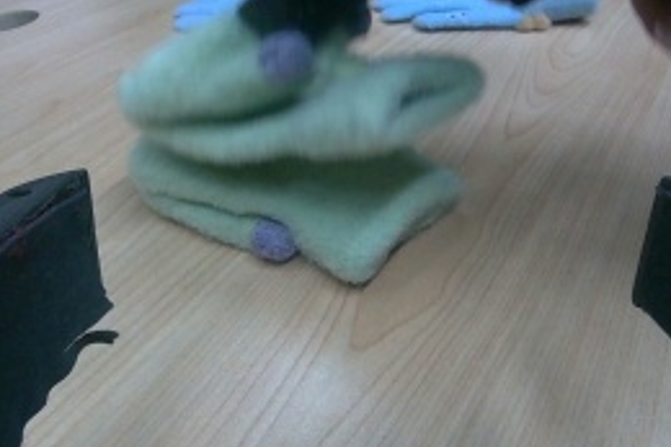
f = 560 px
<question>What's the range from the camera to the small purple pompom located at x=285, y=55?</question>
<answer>6.3 in</answer>
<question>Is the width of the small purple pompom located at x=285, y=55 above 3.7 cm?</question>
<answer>No</answer>
